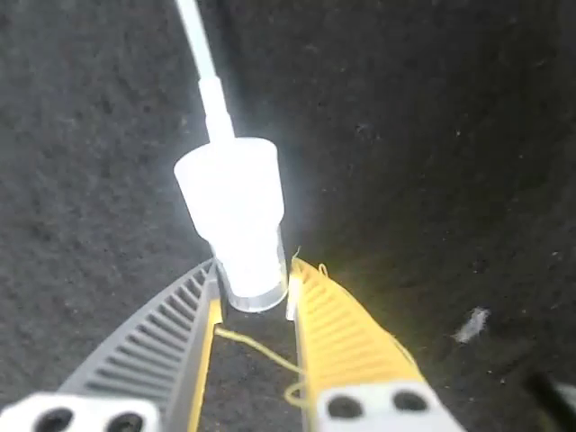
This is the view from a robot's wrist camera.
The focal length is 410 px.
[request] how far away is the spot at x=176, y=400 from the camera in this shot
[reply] Depth: 3.1 inches.
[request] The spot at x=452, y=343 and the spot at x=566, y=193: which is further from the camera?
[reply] The spot at x=452, y=343 is deeper.
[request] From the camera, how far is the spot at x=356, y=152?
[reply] 4.1 inches, roughly.
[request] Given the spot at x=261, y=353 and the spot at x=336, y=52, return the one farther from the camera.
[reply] Probably the spot at x=261, y=353.
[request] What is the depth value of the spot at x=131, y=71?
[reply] About 3.6 inches from the camera.
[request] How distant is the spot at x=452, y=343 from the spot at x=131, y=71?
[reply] That's roughly 5.1 inches.
